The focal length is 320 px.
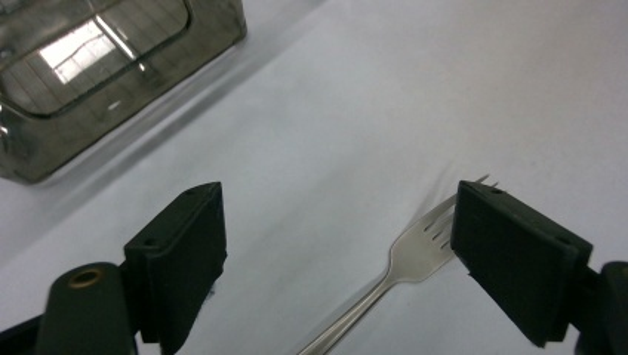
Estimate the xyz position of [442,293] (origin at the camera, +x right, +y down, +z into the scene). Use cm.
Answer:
(6.2, 5.6, 15.3)

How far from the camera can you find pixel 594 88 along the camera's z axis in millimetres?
193

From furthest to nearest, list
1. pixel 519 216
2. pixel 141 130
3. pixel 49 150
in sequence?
pixel 141 130, pixel 49 150, pixel 519 216

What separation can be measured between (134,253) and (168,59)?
132mm

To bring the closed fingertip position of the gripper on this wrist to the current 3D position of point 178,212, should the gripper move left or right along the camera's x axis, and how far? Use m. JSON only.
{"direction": "left", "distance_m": 0.044}

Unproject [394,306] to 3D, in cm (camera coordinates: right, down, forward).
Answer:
(3.9, 6.1, 15.0)

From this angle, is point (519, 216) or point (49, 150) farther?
point (49, 150)

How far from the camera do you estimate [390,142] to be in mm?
178

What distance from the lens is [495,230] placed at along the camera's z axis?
8.0 centimetres

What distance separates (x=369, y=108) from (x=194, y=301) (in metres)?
0.141

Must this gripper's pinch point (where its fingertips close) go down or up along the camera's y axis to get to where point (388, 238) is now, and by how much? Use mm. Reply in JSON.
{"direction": "down", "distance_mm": 24}

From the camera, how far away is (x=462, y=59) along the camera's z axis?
19.7 cm

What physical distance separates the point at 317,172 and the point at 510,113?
0.119 meters

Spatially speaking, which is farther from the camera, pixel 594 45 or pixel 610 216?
pixel 594 45

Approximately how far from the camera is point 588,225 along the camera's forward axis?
0.544 ft

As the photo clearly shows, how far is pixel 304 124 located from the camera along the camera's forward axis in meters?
0.179

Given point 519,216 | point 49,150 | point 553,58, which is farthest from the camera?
point 553,58

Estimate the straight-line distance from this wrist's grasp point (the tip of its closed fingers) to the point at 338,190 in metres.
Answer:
0.056

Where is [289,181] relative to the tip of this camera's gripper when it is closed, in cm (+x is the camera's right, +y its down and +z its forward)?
(-2.3, -0.4, 5.6)

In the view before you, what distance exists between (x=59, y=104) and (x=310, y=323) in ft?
0.590

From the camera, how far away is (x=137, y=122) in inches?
6.95

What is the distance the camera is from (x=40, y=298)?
146 millimetres

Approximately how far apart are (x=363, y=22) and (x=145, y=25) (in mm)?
136

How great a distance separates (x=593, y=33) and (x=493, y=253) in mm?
215

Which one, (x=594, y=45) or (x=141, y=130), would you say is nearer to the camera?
(x=141, y=130)

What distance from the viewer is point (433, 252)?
15.9 cm

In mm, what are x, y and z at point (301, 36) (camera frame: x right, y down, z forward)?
(-7, -88, 199)
